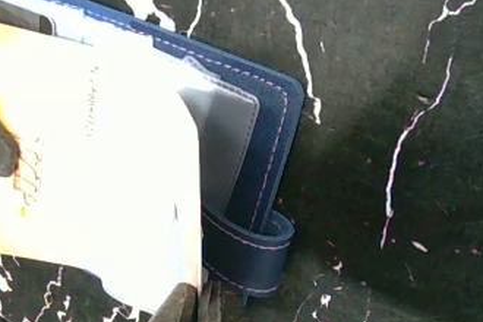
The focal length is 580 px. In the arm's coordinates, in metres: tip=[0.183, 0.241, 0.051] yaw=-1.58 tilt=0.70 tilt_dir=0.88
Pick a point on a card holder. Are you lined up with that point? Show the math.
Card holder: at (246, 236)
Where the gripper would land if it went straight down: (254, 249)
Error right in the image ≈ -0.003 m
Error up in the image ≈ 0.004 m
Image right, in the arm's axes = (cos(yaw), sin(yaw)) = (cos(-1.58), sin(-1.58)) = (-0.009, -1.000)
Image up, in the arm's axes = (-sin(yaw), cos(yaw)) = (1.000, -0.009)
Move = error right × image right + error up × image up = -0.003 × (-0.009, -1.000) + 0.004 × (1.000, -0.009) = (0.004, 0.003) m
Target = tip + move = (0.183, 0.241) + (0.004, 0.003) = (0.187, 0.244) m
Distance to move = √(0.004² + 0.003²) = 0.005 m
Lined up (within 0.02 m)? 0.005 < 0.02, so yes
